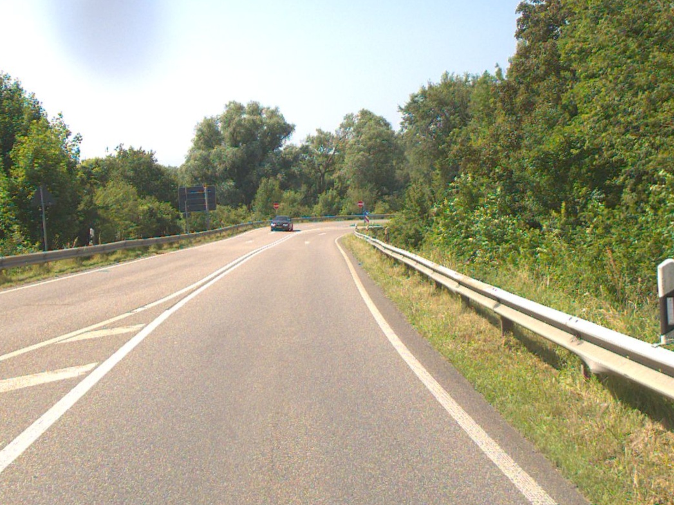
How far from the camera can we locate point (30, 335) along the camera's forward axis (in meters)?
14.2

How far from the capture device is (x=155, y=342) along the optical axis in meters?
13.4

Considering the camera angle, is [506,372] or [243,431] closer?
[243,431]

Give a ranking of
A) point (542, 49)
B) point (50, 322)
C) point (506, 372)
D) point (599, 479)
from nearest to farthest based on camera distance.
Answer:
point (599, 479) → point (506, 372) → point (50, 322) → point (542, 49)

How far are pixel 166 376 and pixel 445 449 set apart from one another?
398 centimetres

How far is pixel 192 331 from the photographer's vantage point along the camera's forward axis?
1484cm

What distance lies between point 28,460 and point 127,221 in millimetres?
63160

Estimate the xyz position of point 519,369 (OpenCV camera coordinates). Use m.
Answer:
(1.93, 1.18, 11.16)

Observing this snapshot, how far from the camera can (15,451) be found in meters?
6.93

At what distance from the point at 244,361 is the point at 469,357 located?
252 cm

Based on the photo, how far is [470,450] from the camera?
285 inches

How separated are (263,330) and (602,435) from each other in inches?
321

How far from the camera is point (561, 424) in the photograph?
7797 mm

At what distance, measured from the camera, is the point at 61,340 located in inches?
529

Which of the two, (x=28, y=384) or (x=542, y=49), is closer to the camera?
(x=28, y=384)

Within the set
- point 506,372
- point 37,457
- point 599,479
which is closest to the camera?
point 599,479

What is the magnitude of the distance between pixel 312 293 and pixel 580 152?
1353 cm

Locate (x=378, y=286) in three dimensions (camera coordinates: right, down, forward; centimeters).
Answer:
(100, 78, 2504)

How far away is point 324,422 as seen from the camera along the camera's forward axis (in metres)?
8.21

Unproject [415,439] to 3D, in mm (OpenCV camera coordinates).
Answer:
(565, 1290, 7578)

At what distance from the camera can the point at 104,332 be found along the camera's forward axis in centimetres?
1453

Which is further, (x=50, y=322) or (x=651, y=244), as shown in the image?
(x=651, y=244)

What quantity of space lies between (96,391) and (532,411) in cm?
384
